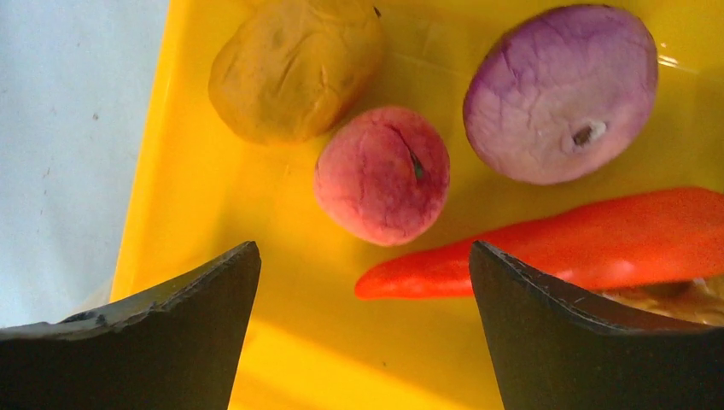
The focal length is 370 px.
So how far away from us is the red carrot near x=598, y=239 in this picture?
0.161 m
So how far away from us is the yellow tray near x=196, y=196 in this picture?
0.204 m
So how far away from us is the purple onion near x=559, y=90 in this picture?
0.126 m
